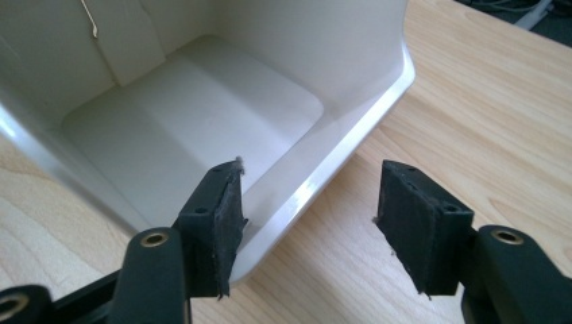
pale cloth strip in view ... 0.
distance camera to the surface at <521, 131> ... 19 cm.
straight-line distance the surface at <381, 154> to the surface at <282, 146> ... 6 cm.
white drawer position in the image ... <203, 127>
